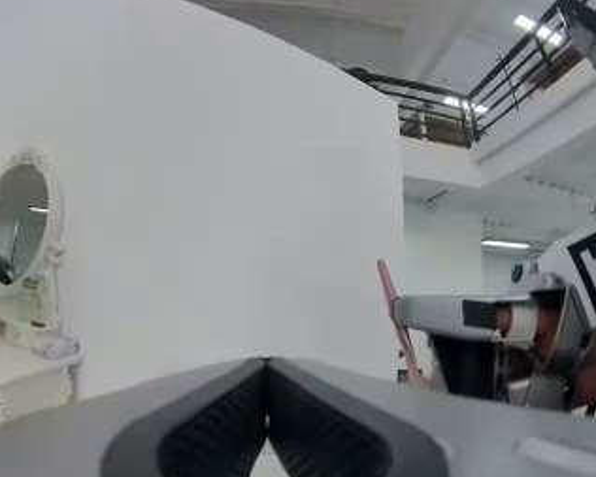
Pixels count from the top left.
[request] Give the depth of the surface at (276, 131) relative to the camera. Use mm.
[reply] 1176 millimeters from the camera.
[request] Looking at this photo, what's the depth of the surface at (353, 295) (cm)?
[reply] Roughly 108.8 centimeters.
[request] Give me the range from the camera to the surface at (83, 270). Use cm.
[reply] Approximately 97.8 centimeters.
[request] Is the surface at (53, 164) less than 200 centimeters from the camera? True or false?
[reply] true
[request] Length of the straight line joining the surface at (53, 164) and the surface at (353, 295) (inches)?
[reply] I get 57.3 inches.
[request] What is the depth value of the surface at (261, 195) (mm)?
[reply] The depth is 1117 millimeters.
